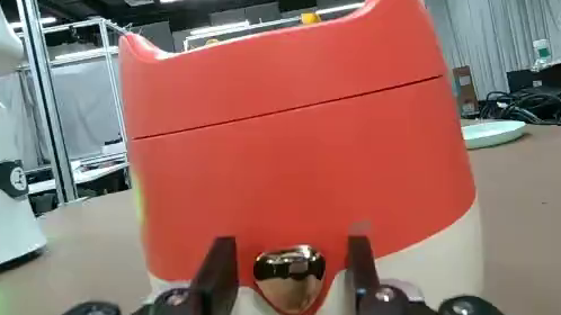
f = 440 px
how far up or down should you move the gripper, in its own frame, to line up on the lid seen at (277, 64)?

up by 0.067 m

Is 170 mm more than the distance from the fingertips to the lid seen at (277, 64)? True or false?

true

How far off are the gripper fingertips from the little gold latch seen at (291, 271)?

0.007 m

